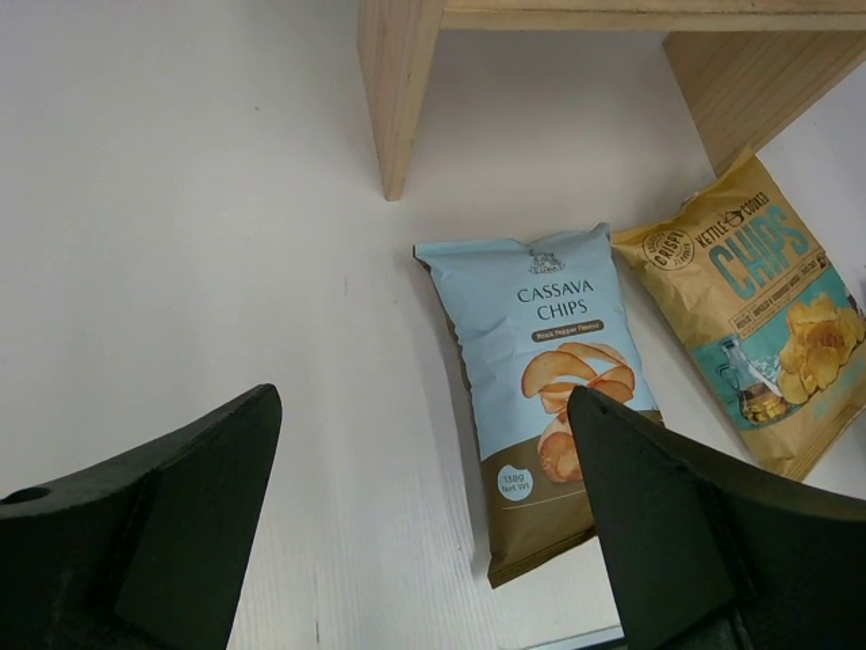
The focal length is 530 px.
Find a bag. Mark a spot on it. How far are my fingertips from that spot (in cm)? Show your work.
Where the fingertips would meet: at (428, 398), depth ≈ 14.9 cm
Bag: at (536, 312), depth ≈ 41.2 cm
Forward = object depth - fingertip depth = 41.2 - 14.9 = 26.3 cm
Right of the fingertips ≈ 8.1 cm
Down from the fingertips ≈ -3.3 cm
Distance = √(forward² + right² + down²) = √(26.3² + 8.1² + (-3.3)²) = 27.7 cm
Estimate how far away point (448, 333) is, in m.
0.481
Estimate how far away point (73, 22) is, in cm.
51.6
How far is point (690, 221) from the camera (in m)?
0.478
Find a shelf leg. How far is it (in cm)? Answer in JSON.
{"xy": [747, 81], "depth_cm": 54.5}
